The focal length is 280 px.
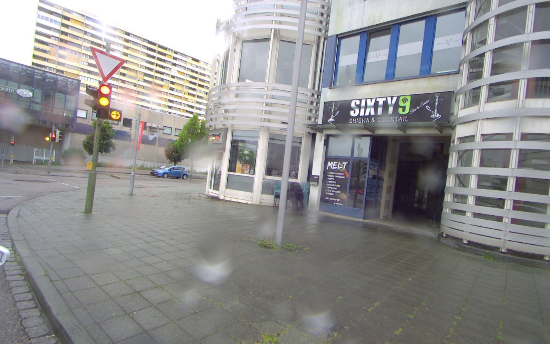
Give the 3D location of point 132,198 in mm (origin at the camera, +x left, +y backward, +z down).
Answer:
(5533, -11056, 978)

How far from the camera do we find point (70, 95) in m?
40.9

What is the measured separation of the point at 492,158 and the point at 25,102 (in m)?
49.6

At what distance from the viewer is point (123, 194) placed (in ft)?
39.8

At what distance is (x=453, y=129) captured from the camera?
342 inches

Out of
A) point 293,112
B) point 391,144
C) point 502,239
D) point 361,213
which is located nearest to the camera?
point 293,112

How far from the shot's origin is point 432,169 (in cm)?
1670

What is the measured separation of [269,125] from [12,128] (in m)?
49.5

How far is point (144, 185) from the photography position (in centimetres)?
1920

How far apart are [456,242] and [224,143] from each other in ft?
31.7

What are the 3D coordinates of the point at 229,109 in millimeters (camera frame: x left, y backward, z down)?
(2005, -12734, -2680)

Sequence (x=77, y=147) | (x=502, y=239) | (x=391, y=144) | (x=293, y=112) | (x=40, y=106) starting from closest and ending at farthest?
1. (x=293, y=112)
2. (x=502, y=239)
3. (x=391, y=144)
4. (x=40, y=106)
5. (x=77, y=147)

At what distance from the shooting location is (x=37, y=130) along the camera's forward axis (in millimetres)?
44367

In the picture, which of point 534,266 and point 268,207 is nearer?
point 534,266

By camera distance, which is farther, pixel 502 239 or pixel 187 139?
pixel 187 139

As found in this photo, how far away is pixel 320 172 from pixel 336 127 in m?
2.08

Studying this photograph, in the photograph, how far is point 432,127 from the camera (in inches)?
358

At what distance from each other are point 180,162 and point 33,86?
2358 centimetres

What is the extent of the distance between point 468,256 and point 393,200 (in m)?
6.25

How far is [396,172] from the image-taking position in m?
12.5

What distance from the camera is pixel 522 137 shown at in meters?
6.10

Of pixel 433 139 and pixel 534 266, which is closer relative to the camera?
pixel 534 266

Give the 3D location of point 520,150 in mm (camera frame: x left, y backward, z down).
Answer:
(-5238, -6048, -439)
